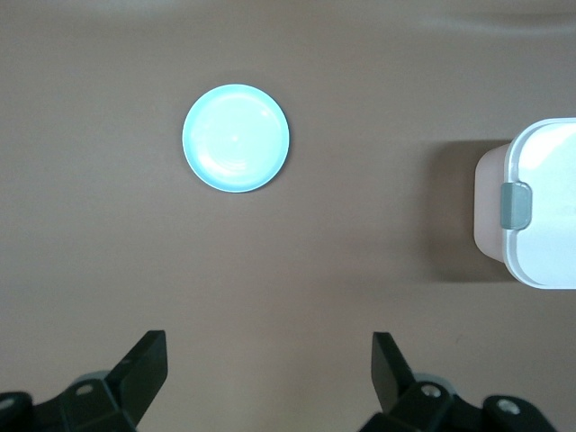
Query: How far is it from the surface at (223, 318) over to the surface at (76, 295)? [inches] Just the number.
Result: 10.8
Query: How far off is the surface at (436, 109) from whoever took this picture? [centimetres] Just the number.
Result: 61.9
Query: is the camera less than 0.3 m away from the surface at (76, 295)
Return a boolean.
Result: false
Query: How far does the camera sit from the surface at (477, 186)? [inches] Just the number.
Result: 23.9
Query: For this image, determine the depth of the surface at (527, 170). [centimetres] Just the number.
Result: 47.4
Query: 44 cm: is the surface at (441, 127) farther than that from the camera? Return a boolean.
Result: true
